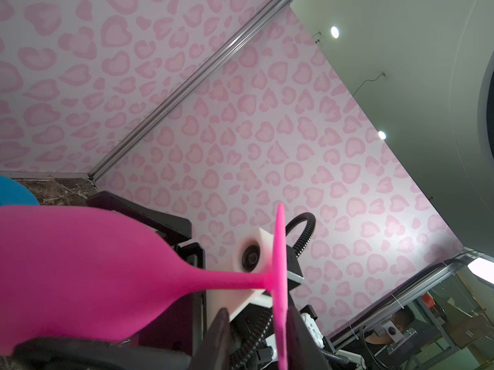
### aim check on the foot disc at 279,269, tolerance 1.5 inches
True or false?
True

